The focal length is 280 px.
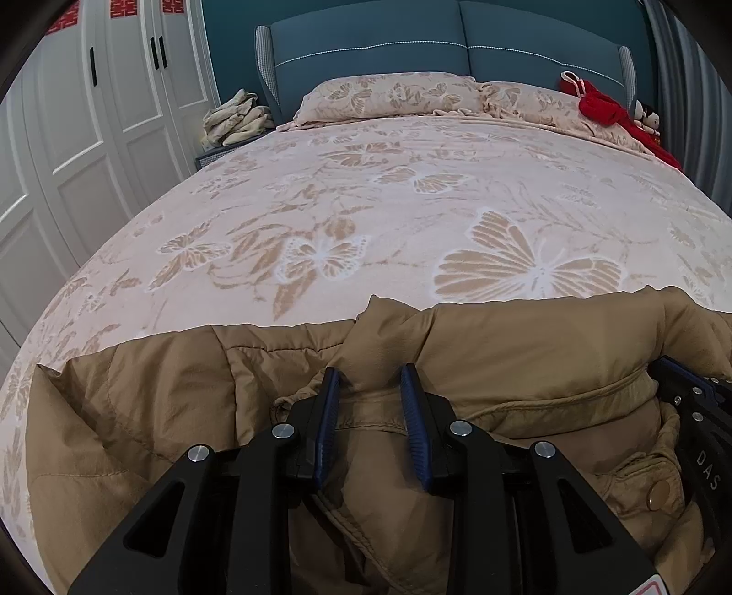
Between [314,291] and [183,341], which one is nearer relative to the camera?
[183,341]

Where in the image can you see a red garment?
(600,108)

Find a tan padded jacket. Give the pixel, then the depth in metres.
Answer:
(526, 362), 0.097 metres

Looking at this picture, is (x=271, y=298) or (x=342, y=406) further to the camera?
(x=271, y=298)

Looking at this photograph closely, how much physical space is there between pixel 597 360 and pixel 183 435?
159mm

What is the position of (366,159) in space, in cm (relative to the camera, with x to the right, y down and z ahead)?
(-0.2, -21.6, 37.7)

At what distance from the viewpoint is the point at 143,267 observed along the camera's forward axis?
9.29 inches

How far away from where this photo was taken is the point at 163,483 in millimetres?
47

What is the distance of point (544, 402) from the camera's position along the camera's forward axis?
8.6 cm

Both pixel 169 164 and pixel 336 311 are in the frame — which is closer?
pixel 336 311

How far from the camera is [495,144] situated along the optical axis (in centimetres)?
41.5

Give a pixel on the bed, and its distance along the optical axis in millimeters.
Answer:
(366, 192), 272 millimeters

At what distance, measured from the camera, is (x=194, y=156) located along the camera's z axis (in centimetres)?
116.0

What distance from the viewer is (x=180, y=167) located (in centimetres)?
107.6

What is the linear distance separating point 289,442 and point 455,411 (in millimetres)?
64

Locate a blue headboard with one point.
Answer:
(375, 51)

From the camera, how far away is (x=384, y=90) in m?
0.721

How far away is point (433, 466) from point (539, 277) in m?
0.140

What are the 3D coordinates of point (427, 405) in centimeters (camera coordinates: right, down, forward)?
(2.0, 3.2, 8.9)

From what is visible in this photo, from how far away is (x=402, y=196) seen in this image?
25.8 cm

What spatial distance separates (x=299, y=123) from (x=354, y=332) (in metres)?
0.941
